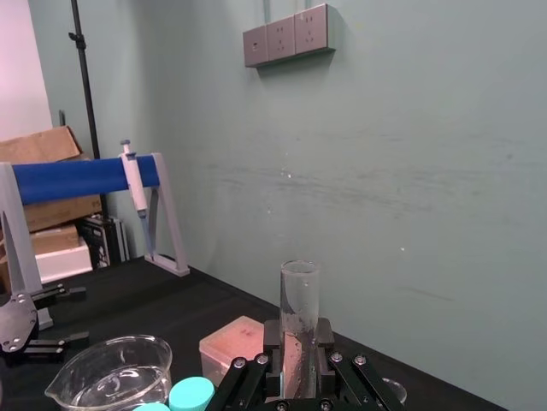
> Of the spot at pixel (373, 88) and the spot at pixel (55, 379), which sits deeper in the scene?
spot at pixel (373, 88)
> Of the spot at pixel (124, 211) and the spot at pixel (195, 237), which sits deeper in the scene?
spot at pixel (124, 211)
> Of the spot at pixel (134, 101) and the spot at pixel (208, 62), which sits deeper in the scene?
spot at pixel (134, 101)
> Could you estimate how far the spot at pixel (273, 241) is from the camera? I need it in mm.
1011
> The spot at pixel (273, 241) and the spot at pixel (124, 211): distance? I need it in mm.
1095
